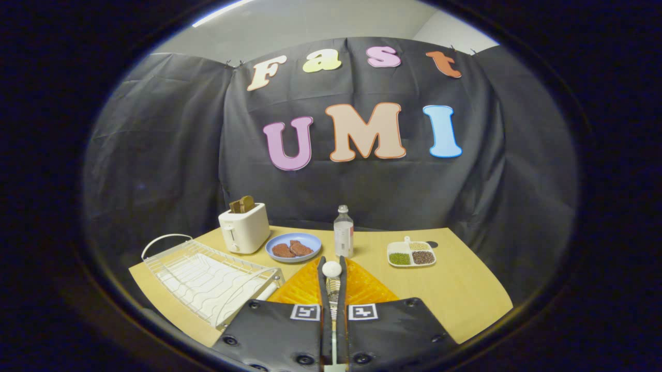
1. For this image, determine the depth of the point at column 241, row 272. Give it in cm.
Roughly 39.8cm
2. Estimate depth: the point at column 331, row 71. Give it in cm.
Roughly 73.5cm
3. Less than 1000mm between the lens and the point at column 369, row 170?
Yes
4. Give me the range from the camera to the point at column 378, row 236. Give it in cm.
Roughly 63.7cm
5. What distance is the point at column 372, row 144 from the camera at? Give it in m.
Roughly 0.739m
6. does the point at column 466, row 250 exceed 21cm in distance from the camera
Yes
